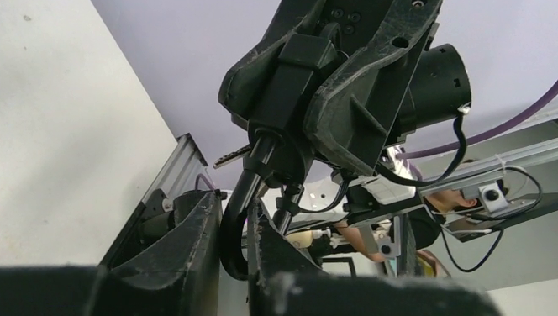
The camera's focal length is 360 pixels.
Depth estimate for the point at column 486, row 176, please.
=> The point at column 486, row 176 is at a depth of 30 in.
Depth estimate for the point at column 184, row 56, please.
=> The point at column 184, row 56 is at a depth of 29 in.
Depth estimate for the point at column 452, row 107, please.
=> The point at column 452, row 107 is at a depth of 11 in.
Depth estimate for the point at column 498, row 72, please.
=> The point at column 498, row 72 is at a depth of 31 in.
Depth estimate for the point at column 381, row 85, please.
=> The point at column 381, row 85 is at a depth of 7 in.
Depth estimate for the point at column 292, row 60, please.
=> The point at column 292, row 60 is at a depth of 6 in.
